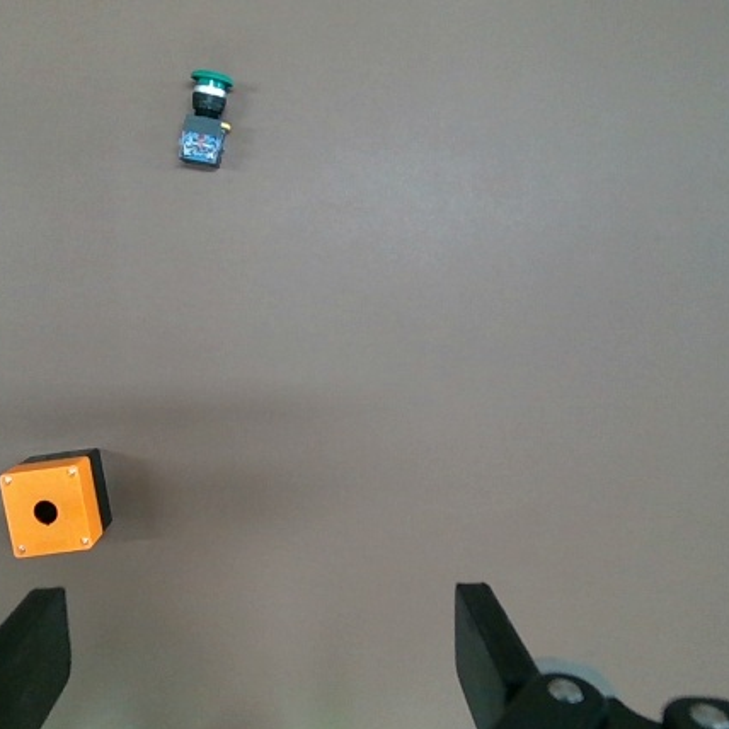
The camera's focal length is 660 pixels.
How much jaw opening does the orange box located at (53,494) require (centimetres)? That'd be about 8.8 cm.
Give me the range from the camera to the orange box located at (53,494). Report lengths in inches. 22.9 in from the camera.
